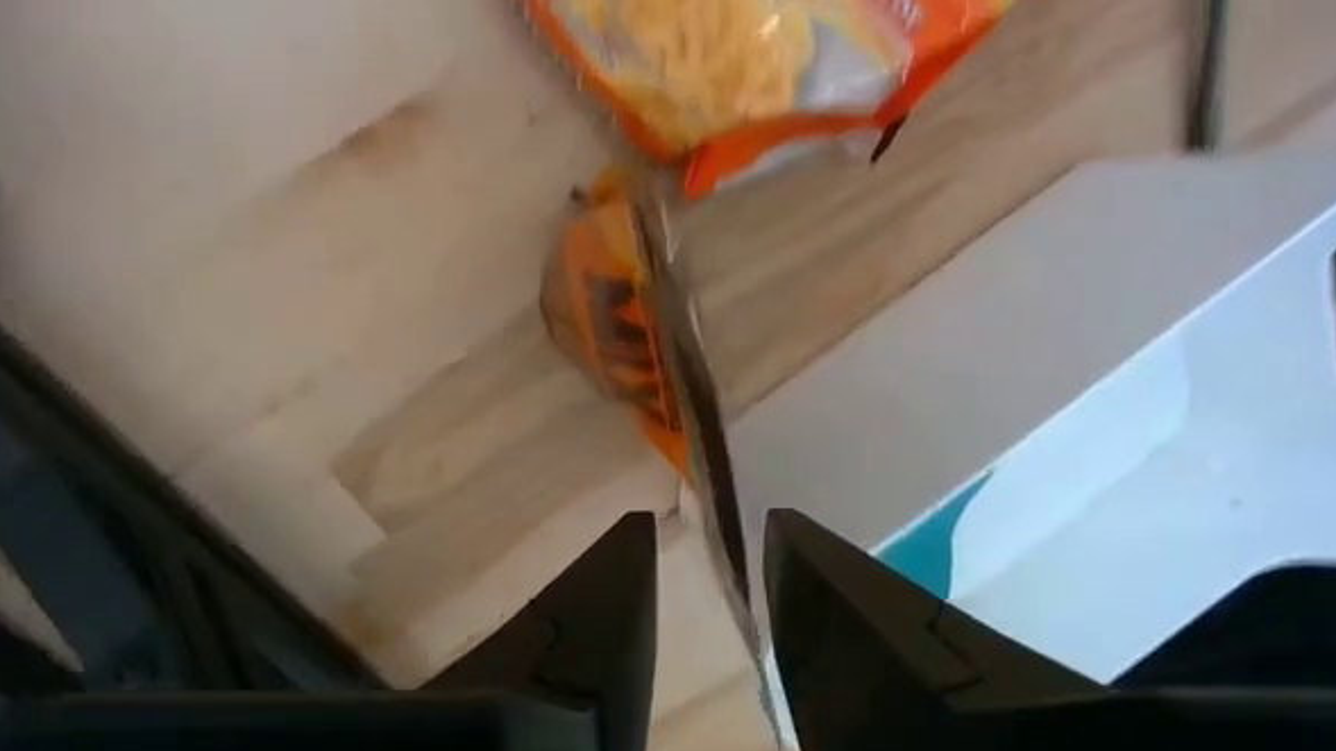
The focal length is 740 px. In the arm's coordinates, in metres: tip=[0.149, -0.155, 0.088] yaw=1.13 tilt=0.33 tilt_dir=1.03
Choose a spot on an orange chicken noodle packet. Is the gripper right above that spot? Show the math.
Orange chicken noodle packet: at (731, 80)
Going straight down, the gripper lands at: (571, 357)
Offset right in the picture ≈ 0.030 m
Offset up in the picture ≈ 0.066 m
Picture right, in the arm's axes = (cos(yaw), sin(yaw)) = (cos(1.13), sin(1.13)) = (0.427, 0.904)
Picture up, in the arm's axes = (-sin(yaw), cos(yaw)) = (-0.904, 0.427)
Move = offset right × picture right + offset up × picture up = 0.030 × (0.427, 0.904) + 0.066 × (-0.904, 0.427) = (-0.047, 0.055) m
Goal = tip + move = (0.149, -0.155) + (-0.047, 0.055) = (0.102, -0.100) m
Length of the move = √((-0.047)² + 0.055²) = 0.072 m
Lined up (within 0.02 m)? 0.072 ≥ 0.02, so no
